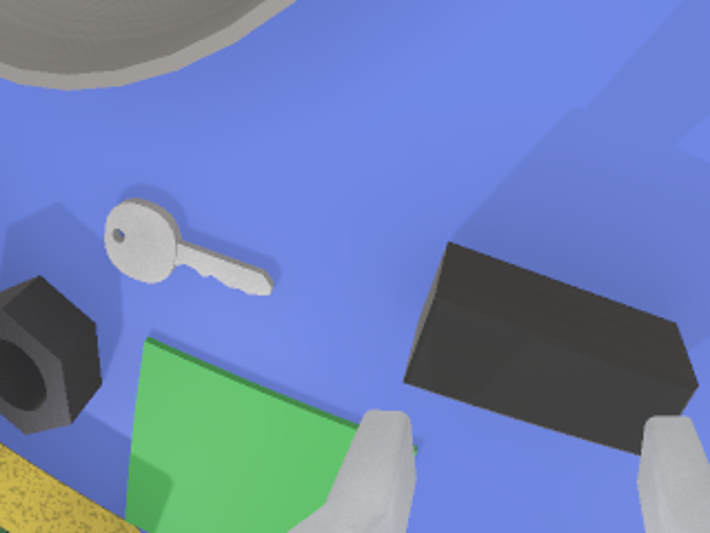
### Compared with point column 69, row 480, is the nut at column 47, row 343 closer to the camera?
yes

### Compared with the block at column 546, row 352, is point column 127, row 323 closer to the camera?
no

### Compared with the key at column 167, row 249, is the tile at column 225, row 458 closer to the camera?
no

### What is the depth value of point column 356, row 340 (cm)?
18.3 centimetres

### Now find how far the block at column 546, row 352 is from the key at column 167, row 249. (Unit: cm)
9.9 centimetres

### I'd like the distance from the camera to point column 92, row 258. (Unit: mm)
191 millimetres

